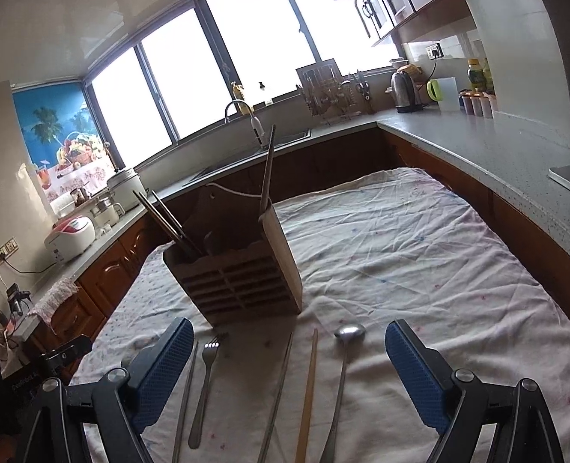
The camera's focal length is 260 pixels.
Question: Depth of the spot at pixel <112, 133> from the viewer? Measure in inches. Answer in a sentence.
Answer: The estimated depth of the spot at pixel <112, 133> from the camera is 79.8 inches.

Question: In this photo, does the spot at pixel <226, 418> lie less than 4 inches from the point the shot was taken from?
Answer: no

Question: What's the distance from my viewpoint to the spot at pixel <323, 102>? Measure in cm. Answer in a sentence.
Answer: The spot at pixel <323, 102> is at a depth of 148.2 centimetres.

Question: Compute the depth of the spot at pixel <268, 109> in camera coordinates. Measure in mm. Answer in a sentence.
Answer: The spot at pixel <268, 109> appears at a camera distance of 1695 millimetres.

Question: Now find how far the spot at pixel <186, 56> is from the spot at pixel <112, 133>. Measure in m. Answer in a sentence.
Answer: In the real scene, the spot at pixel <112, 133> and the spot at pixel <186, 56> are separated by 1.034 metres, point to point.

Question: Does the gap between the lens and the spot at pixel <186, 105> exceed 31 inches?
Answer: yes

